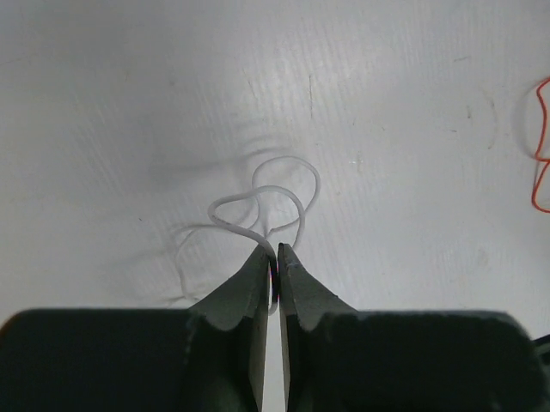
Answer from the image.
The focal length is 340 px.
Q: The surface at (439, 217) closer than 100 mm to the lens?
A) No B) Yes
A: A) No
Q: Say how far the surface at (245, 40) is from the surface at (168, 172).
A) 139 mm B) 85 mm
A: B) 85 mm
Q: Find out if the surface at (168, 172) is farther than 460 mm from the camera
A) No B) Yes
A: A) No
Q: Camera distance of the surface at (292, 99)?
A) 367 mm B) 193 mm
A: B) 193 mm
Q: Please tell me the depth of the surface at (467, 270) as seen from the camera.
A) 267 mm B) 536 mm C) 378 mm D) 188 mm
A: A) 267 mm
